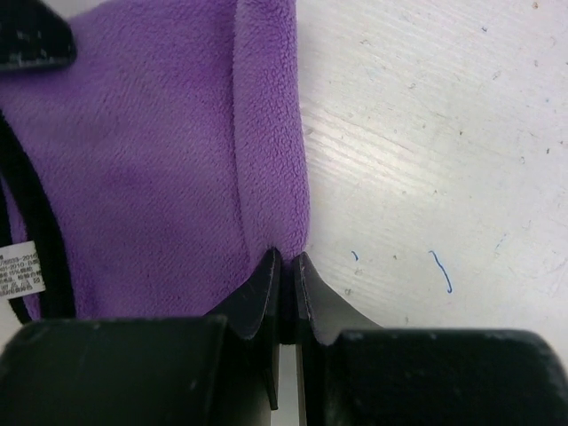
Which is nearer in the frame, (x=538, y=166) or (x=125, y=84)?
(x=125, y=84)

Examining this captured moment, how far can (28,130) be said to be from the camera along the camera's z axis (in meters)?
0.136

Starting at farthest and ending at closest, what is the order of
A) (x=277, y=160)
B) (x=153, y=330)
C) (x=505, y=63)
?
(x=505, y=63), (x=277, y=160), (x=153, y=330)

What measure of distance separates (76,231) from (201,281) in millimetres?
55

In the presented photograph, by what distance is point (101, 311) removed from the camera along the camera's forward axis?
14.5 centimetres

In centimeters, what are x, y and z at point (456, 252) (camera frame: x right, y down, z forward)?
(8.1, 1.7, 17.1)

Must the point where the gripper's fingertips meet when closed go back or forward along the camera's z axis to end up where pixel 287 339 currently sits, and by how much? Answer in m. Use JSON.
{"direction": "back", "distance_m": 0.028}

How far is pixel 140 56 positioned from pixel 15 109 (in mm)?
54

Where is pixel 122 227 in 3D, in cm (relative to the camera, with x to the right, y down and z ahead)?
(-6.8, 0.4, 14.0)

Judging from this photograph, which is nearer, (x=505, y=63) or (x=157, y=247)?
(x=157, y=247)

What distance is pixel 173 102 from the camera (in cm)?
13.6

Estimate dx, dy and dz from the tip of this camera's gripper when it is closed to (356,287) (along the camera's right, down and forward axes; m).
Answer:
(0.033, 0.016, 0.019)

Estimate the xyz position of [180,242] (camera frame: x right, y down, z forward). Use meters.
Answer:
(-0.044, 0.010, 0.140)

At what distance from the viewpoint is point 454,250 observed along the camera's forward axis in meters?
0.171

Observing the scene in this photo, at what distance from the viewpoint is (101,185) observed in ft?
0.452

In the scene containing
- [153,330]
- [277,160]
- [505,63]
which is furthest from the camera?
[505,63]

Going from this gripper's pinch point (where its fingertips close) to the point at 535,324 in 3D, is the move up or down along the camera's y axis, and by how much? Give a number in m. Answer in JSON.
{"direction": "down", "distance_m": 0.037}

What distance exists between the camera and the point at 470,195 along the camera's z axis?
16.9cm

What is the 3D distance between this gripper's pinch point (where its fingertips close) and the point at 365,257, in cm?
4.1

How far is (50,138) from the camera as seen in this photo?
136 mm

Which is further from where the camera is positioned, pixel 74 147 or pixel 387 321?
pixel 387 321

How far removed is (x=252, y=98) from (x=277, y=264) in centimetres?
6.2

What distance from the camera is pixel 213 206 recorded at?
0.139m

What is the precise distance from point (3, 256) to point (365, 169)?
157mm

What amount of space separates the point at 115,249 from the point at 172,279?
26mm

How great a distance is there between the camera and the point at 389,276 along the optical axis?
0.555 feet

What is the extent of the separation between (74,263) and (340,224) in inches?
4.55
